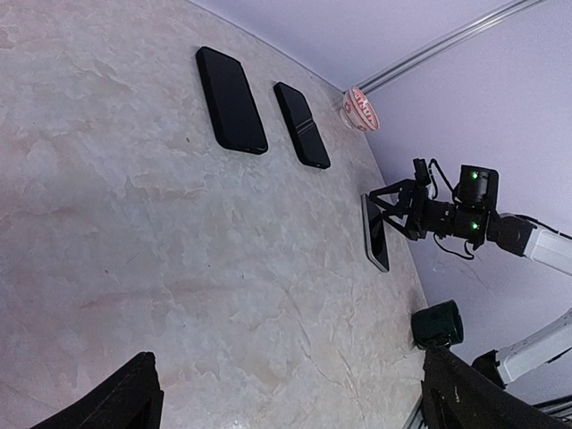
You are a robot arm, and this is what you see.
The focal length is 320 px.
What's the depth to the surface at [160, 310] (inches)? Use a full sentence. The range from the camera to the surface at [160, 310] is 8 inches.
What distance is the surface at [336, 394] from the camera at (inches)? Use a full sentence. From the lens, the surface at [336, 394] is about 12 inches away.
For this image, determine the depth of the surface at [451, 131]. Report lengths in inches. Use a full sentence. The surface at [451, 131] sits 28 inches from the camera.
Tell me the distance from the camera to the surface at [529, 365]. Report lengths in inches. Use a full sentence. Looking through the camera, the surface at [529, 365] is about 16 inches away.
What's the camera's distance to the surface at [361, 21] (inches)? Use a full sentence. Measured from the camera, the surface at [361, 21] is 23 inches away.
